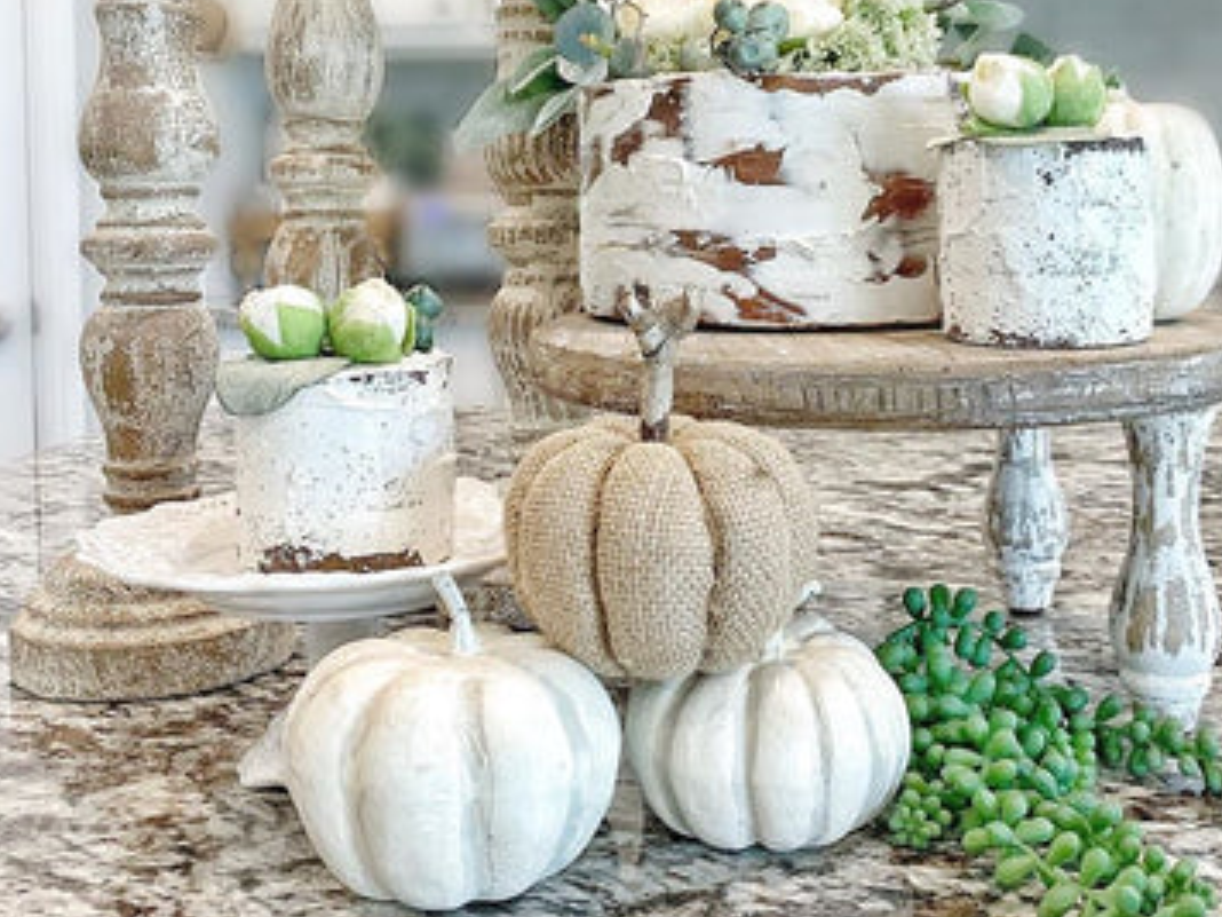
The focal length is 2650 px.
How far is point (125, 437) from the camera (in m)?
1.19
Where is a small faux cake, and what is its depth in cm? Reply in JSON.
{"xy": [767, 197], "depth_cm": 113.1}
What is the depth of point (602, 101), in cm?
117.3
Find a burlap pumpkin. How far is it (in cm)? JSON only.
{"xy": [660, 537], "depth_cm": 95.1}
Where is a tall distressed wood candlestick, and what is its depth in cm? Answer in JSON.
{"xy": [142, 190], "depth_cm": 118.6}
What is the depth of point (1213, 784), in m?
1.02
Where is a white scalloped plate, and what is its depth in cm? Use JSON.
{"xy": [283, 595], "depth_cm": 102.4}
